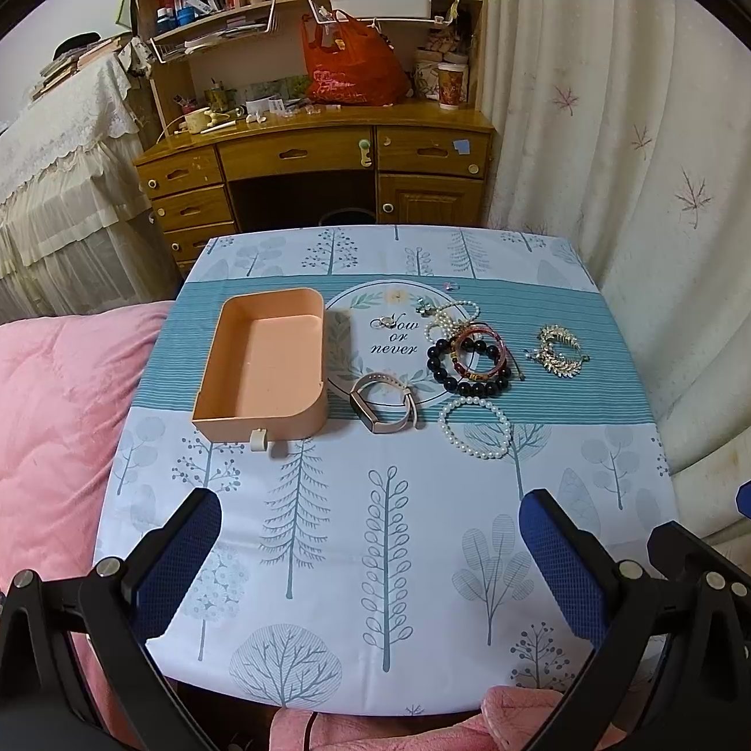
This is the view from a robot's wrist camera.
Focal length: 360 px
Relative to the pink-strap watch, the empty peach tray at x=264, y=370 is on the left in the image.
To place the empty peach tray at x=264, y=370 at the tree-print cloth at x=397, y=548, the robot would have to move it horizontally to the right in the image.
